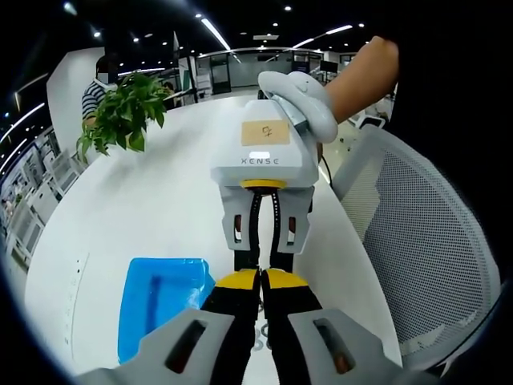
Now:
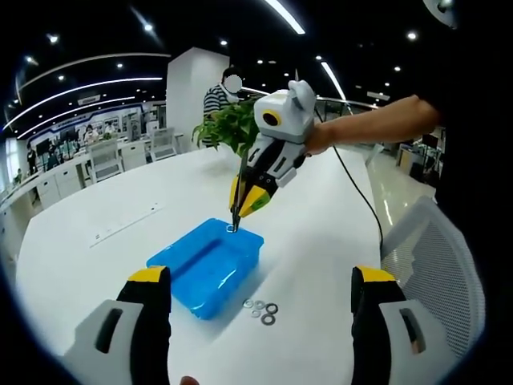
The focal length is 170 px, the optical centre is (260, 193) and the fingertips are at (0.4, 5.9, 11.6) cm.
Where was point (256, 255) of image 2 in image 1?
[208, 280]
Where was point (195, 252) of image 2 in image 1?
[146, 301]
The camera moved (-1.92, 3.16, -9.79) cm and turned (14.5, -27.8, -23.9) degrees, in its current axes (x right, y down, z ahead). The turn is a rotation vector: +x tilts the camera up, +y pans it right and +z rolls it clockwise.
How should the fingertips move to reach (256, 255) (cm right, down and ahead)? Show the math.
Same point in image 1: (208, 280)
Lens distortion: large, but it mostly cancels out here
Without the rotation = (208, 280) rotated by (-14.5, 27.8, 23.9) degrees = (246, 317)
Shift in y = 317 - 255 = 62 px
Pixels from centre = 317 - 193 = 124 px
Depth = (focal length · move down - pixels from centre · move ahead) / shift = (170 · 3.16 - 124 · (-9.79)) / 62 = (537.2 - (-1213.96)) / 62 = 1751.16 / 62 = 28.2 cm
Right of the camera ≈ -0.6 cm
Down from the camera ≈ 10.8 cm
From the fingertips = (right, down, depth) - fingertips = (-0.6, 10.8, 28.2) - (0.4, 5.9, 11.6) = (-1.0, 4.9, 16.6) cm
Is that point where the fingertips would close? no
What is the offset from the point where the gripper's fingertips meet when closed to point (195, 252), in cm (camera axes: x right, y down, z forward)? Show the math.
Same point in image 1: (146, 301)
Lens distortion: too large to triangulate
Estimated depth ≈ 29.5 cm
Right of the camera ≈ -12.3 cm
Down from the camera ≈ 11.3 cm
From the fingertips = (right, down, depth) - fingertips = (-12.3, 11.3, 29.5) - (0.4, 5.9, 11.6) = (-12.7, 5.4, 17.9) cm
Is that point where the fingertips would close? no
